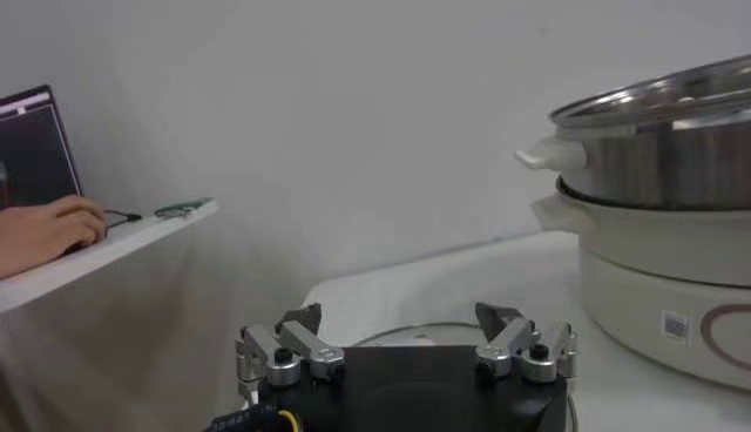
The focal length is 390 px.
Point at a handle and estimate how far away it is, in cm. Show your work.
Location: (559, 155)
Edge pixels: (515, 154), (586, 154)
Size in the image = 586 - 515 = 71 px
Actual size ≈ 6.3 cm
Depth = focal length * actual size / size in the image = 390 * 6.3 / 71 = 34.6 cm
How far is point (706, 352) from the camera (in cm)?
27.8
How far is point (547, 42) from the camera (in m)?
0.599
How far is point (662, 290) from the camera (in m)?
0.293
